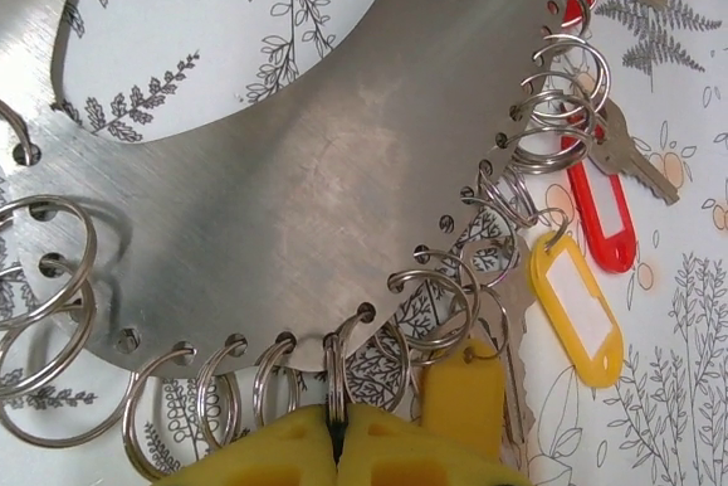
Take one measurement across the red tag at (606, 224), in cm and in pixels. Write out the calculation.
Physical size ~ 3.5 cm
Endpoints: (588, 160), (621, 272)
Size in pixels = sqrt((621 - 588)**2 + (272 - 160)**2) = 117 px
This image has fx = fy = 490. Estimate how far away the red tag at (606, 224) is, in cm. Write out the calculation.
Distance = focal length * physical size / size in pixels = 490 * 3.5 / 117 = 14.7 cm
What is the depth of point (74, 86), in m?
0.090
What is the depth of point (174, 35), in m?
0.099
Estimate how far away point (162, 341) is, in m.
0.088
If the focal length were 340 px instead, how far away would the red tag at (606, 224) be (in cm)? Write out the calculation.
Distance = focal length * physical size / size in pixels = 340 * 3.5 / 117 = 10.2 cm
